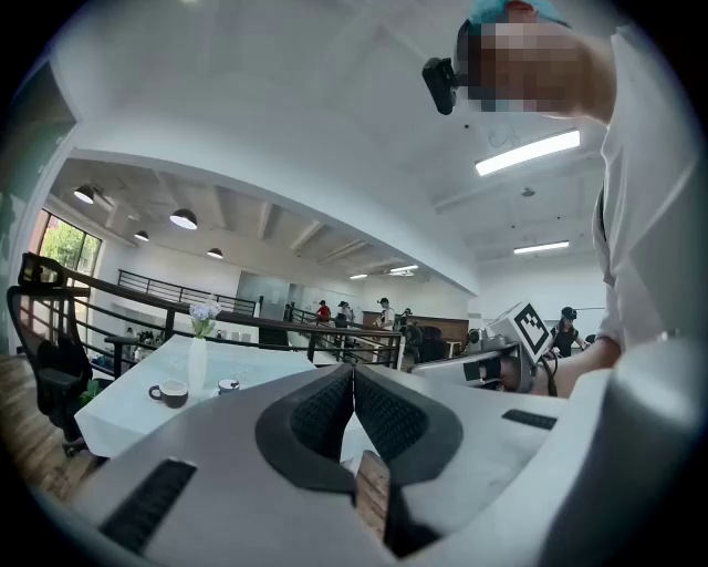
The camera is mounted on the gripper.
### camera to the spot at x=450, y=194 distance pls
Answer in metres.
1.72 metres

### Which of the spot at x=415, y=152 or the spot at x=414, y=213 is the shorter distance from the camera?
The spot at x=415, y=152

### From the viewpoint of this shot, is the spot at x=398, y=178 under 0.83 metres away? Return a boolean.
False

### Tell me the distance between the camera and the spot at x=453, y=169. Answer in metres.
1.41 metres

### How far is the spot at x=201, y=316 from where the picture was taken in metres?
0.41 metres

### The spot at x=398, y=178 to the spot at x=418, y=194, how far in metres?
0.34 metres

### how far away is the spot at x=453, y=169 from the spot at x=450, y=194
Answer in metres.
0.35 metres

